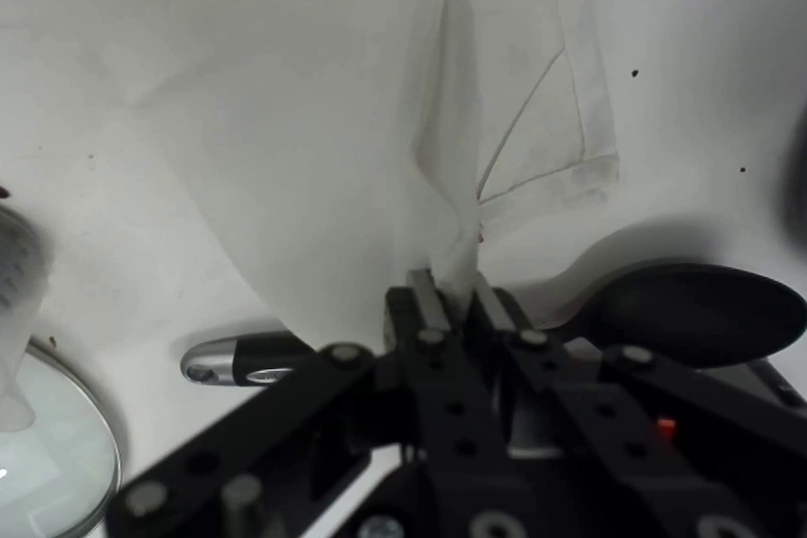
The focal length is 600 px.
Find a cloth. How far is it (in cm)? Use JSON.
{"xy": [342, 100], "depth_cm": 27.4}
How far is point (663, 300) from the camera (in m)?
0.335
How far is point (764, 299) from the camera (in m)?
0.327
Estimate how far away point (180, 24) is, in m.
0.255
